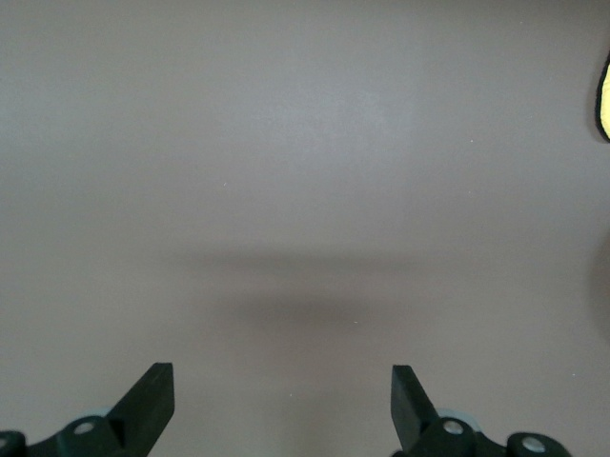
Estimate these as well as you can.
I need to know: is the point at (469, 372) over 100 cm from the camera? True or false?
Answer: False
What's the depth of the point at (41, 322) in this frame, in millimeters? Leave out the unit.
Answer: 601
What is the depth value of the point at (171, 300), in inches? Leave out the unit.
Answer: 23.2
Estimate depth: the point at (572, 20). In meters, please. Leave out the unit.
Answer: 0.511
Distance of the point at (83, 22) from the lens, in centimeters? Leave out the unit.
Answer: 52.8
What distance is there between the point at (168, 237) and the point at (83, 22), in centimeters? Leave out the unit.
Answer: 33.2
